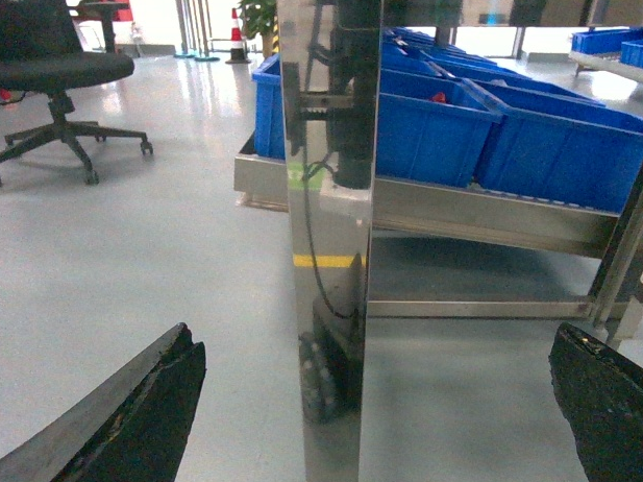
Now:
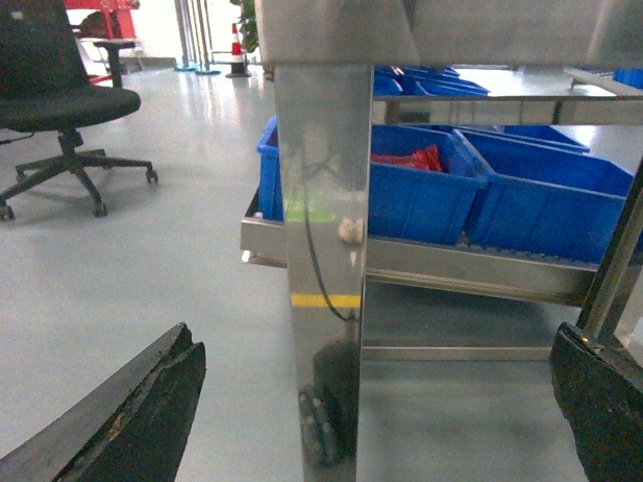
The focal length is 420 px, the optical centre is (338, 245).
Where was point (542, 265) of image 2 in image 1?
[561, 209]
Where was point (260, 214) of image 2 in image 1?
[255, 155]
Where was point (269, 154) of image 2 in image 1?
[266, 83]
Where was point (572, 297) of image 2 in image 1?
[592, 247]
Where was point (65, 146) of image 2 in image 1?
[55, 110]
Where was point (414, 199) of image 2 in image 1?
[422, 136]
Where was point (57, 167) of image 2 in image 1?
[47, 134]
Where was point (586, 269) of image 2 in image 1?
[608, 214]
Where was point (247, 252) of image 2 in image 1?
[242, 194]
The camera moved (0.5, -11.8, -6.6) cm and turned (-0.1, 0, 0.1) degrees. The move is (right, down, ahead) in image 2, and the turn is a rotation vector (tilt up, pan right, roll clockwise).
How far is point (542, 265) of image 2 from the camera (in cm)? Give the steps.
Match in image 1: (561, 209)
Lens distortion: small
Without the rotation = (561, 209) rotated by (0.1, 0, -0.1) degrees = (561, 208)
Disparity in y = 208 - 265 = -57 px
Pixels from centre = 208 - 245 = -37 px
Depth = (focal length * move down - pixels from centre * move ahead) / disparity = (420 * (-11.8) - (-37) * (-6.6)) / (-57) = (-4956 - 244.2) / (-57) = -5200.2 / (-57) = 91.2 cm
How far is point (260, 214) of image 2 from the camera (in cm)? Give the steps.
Match in image 1: (255, 155)
Lens distortion: small
Without the rotation = (255, 155) rotated by (0.1, 0, -0.1) degrees = (255, 154)
Disparity in y = 154 - 214 = -60 px
Pixels from centre = 154 - 245 = -91 px
Depth = (focal length * move down - pixels from centre * move ahead) / disparity = (420 * (-11.8) - (-91) * (-6.6)) / (-60) = (-4956 - 600.6) / (-60) = -5556.6 / (-60) = 92.6 cm
